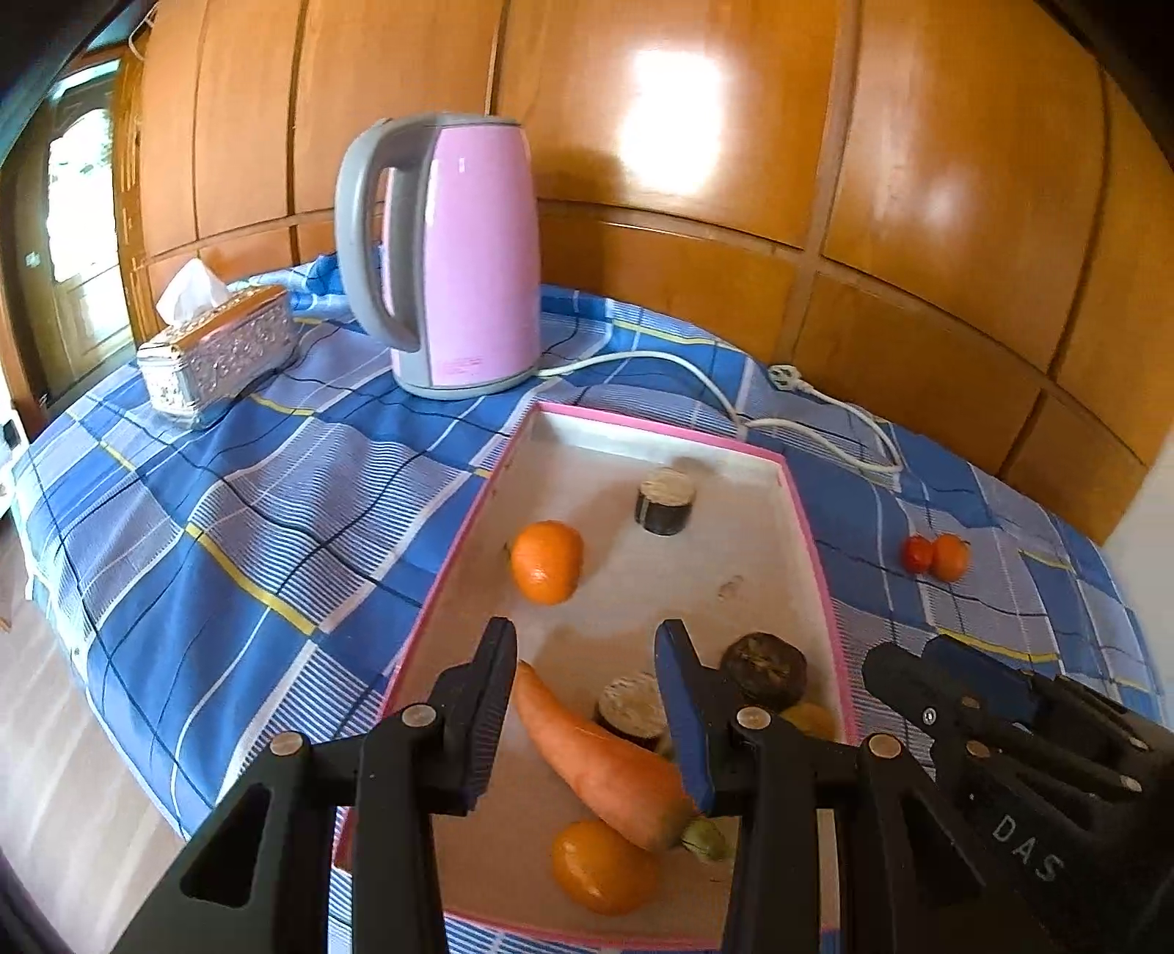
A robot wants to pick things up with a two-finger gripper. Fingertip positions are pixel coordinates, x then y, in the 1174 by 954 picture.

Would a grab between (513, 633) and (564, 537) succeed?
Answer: Yes

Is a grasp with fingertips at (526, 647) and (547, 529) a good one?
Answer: Yes

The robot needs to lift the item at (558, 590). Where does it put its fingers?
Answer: [[488, 579], [602, 588]]

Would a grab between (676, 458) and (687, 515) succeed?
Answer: No

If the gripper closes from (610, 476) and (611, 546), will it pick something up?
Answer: No

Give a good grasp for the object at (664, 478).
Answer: [[619, 499], [704, 524]]

